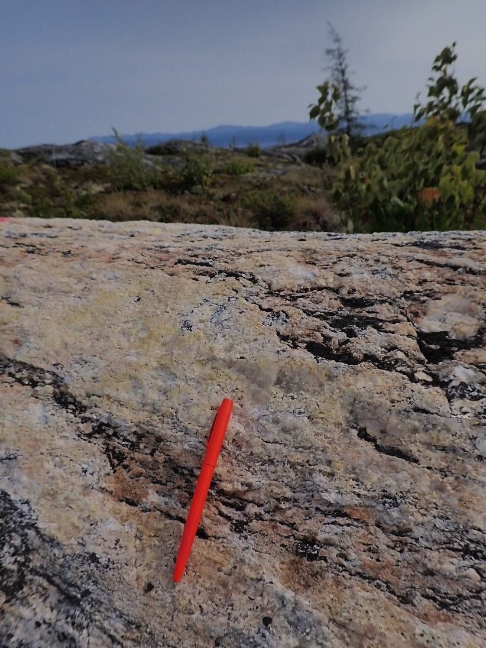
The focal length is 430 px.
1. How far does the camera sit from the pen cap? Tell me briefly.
The distance from the camera to the pen cap is 12 in.
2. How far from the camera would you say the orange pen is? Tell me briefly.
The distance from the camera to the orange pen is 11 in.
